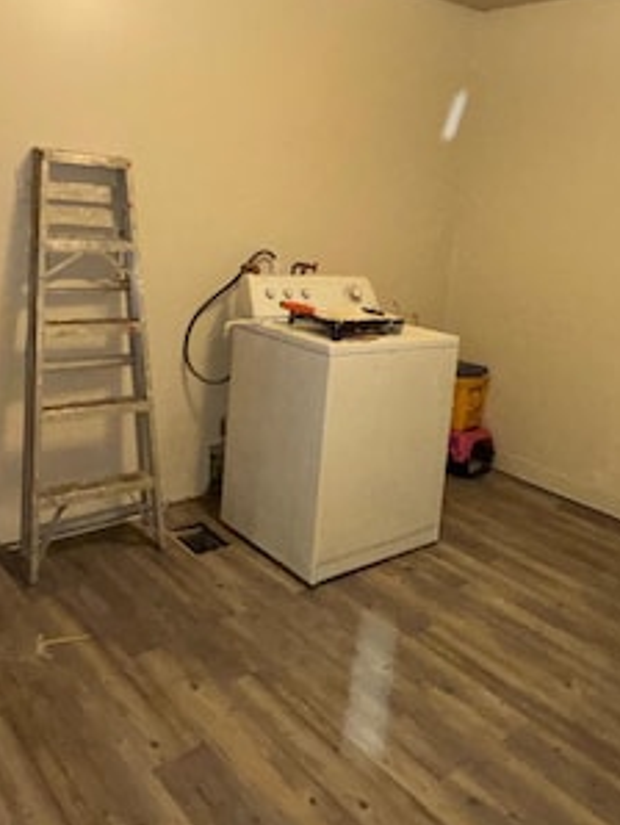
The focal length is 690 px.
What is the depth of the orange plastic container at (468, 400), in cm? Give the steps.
Opposite edges: (474, 362), (465, 431)
Physical size ≈ 36.5 cm
Apparent size = √((474 − 465)² + (431 − 362)²) = 70 px
Distance from the camera = focal length × physical size / apparent size = 690 × 36.5 / 70 = 359.8 cm
